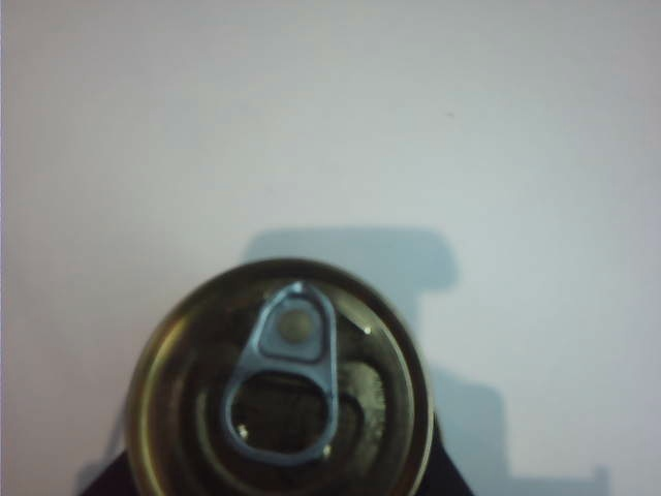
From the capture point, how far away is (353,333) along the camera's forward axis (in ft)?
0.289

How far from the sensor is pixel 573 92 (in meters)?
0.205

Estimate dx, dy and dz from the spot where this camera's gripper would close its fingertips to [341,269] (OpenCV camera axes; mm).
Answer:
(11, -28, 95)

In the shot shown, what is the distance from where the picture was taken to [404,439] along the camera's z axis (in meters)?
0.081

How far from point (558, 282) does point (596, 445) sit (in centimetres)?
5.8

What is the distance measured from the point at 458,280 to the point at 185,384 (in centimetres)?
12.5

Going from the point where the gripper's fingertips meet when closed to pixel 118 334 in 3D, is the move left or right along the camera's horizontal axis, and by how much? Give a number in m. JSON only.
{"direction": "left", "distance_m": 0.079}

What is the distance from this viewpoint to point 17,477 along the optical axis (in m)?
0.176

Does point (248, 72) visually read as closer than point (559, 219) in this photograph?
No

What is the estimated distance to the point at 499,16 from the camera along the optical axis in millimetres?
220

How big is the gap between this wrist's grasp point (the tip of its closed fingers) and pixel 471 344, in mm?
101

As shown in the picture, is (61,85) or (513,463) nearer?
(513,463)

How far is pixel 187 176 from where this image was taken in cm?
20.9

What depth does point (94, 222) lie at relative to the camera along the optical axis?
0.674 ft

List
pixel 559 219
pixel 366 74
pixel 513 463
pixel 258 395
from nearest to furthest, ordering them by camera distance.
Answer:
pixel 258 395, pixel 513 463, pixel 559 219, pixel 366 74

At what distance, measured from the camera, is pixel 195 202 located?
0.671ft

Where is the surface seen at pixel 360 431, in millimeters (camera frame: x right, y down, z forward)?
(4, 32, 82)

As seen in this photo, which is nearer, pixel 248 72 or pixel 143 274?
pixel 143 274

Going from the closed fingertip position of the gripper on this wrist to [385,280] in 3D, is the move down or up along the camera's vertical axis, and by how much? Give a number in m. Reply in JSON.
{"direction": "up", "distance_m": 0.024}

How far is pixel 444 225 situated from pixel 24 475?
18.8 cm

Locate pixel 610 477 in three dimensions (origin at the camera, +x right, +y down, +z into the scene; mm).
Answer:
(94, 79, 160)

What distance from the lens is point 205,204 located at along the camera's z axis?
0.669 feet

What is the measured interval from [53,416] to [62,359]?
0.022 metres

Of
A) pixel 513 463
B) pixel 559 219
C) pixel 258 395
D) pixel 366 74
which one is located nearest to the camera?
pixel 258 395

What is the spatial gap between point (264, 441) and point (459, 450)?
0.108 m

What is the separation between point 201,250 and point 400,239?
8.3 cm

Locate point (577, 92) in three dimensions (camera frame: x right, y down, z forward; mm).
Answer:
(105, -67, 205)
